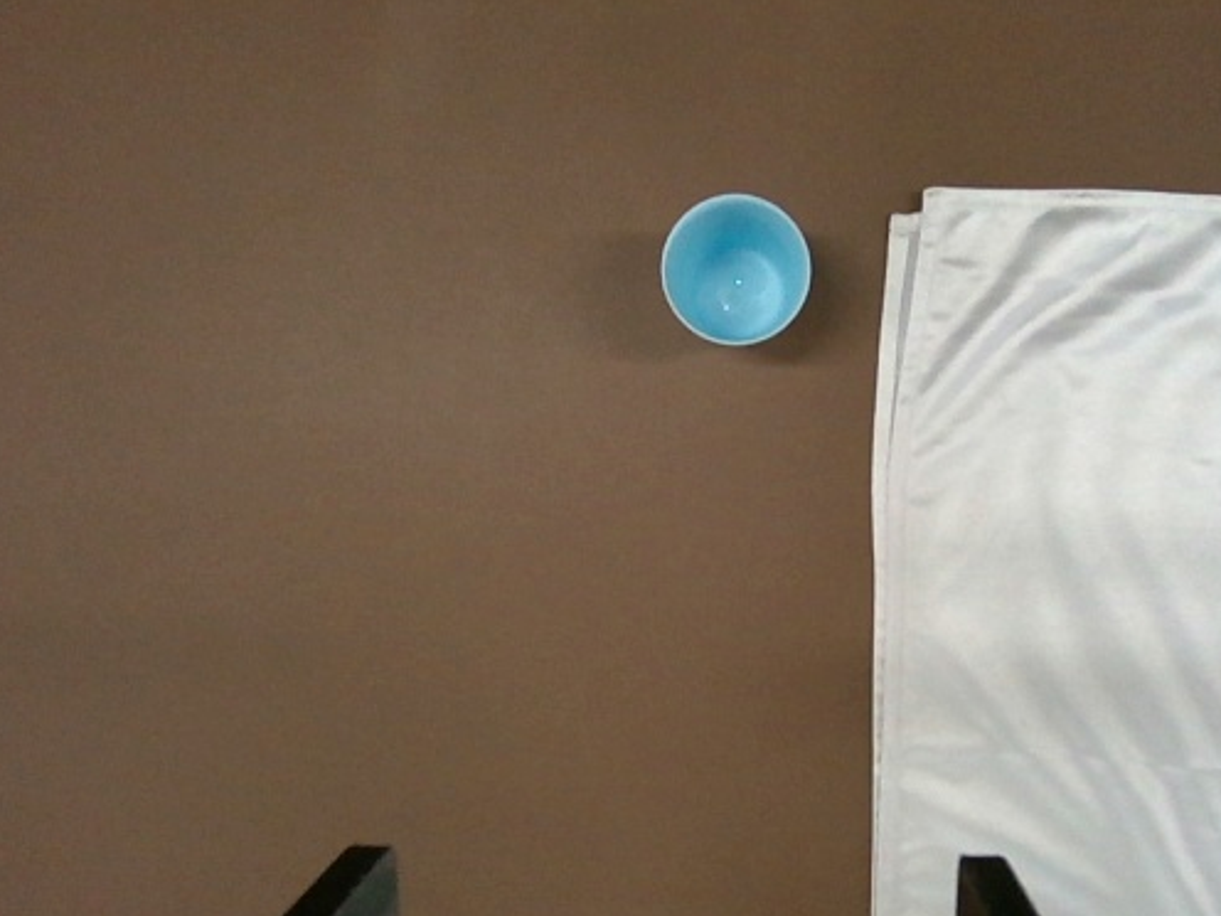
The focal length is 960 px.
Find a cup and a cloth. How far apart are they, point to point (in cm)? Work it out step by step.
Cup: pixel (737, 274), depth: about 56.5 cm
Cloth: pixel (1200, 629), depth: about 58.3 cm
Difference across the image: about 35.5 cm
Depth difference = 58.3 - 56.5 = 1.8 cm
Distance = sqrt(difference across the image^2 + depth difference^2) = sqrt(35.5^2 + 1.8^2) = 35.5 cm
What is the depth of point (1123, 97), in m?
0.55
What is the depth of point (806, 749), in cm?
59.8
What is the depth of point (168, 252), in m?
0.58
